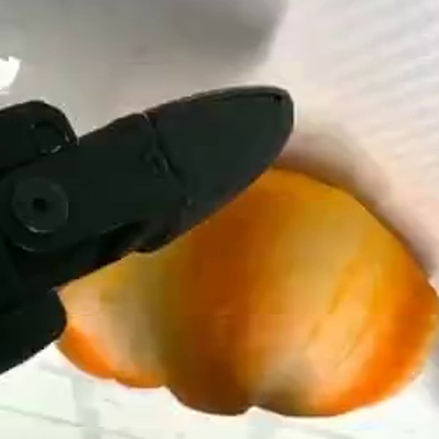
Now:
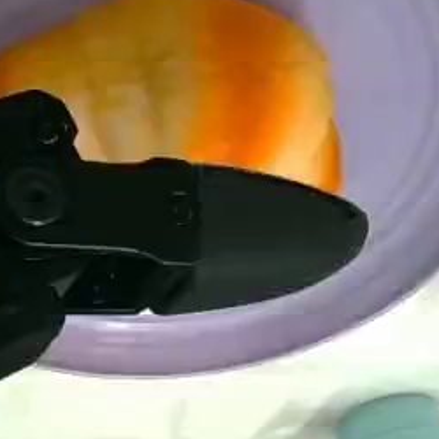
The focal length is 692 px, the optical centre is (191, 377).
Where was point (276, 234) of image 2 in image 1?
moved
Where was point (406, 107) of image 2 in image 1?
out of view
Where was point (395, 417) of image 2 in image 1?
out of view
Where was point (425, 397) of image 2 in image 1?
out of view
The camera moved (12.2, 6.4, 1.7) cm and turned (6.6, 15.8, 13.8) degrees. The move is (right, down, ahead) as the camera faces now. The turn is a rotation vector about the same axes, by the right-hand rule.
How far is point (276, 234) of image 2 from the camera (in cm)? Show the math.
Match in image 1: it moved, so can't triangulate
Depth by eye ≈ 10.3 cm
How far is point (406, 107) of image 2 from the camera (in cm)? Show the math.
Match in image 1: out of view, so can't triangulate
Depth by eye ≈ 20.3 cm
